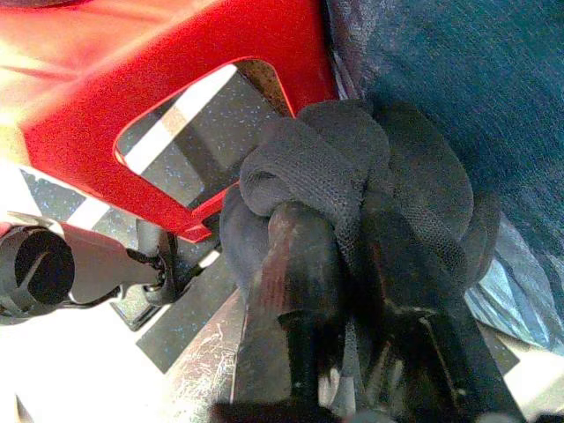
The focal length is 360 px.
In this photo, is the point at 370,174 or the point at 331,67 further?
the point at 331,67

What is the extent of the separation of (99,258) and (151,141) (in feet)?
1.086

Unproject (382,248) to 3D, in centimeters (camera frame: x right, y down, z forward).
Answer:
(1.8, 0.8, 6.3)

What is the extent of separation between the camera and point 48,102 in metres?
0.238

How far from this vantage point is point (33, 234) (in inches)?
12.99

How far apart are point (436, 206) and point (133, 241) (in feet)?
2.324

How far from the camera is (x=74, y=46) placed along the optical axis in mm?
242

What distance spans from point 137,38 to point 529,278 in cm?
32.2

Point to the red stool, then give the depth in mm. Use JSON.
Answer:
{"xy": [133, 88], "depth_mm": 262}

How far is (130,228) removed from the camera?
73.1 cm

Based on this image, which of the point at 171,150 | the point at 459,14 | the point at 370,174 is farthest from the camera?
the point at 171,150

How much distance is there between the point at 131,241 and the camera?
2.397ft

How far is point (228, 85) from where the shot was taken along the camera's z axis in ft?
2.274

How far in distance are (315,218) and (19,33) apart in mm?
280

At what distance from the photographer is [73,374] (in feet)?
2.413

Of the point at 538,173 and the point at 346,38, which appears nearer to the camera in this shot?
the point at 538,173

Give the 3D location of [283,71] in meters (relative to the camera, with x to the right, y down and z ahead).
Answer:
(0.003, -0.126, 0.331)

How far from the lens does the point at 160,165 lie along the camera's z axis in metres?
0.707
